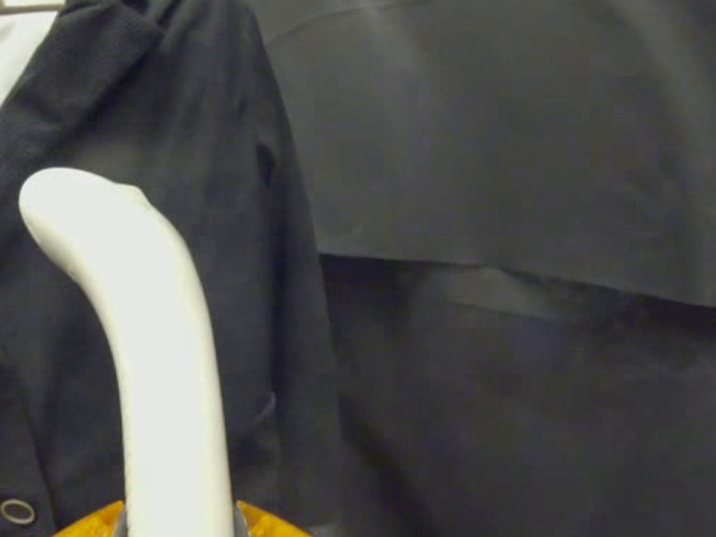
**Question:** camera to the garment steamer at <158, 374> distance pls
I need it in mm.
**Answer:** 110

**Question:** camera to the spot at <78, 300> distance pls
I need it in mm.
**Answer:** 205

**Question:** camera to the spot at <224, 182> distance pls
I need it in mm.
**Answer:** 274

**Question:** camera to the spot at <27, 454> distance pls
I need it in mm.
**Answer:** 176

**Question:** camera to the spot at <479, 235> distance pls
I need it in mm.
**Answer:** 502

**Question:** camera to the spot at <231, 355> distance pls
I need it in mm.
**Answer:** 264

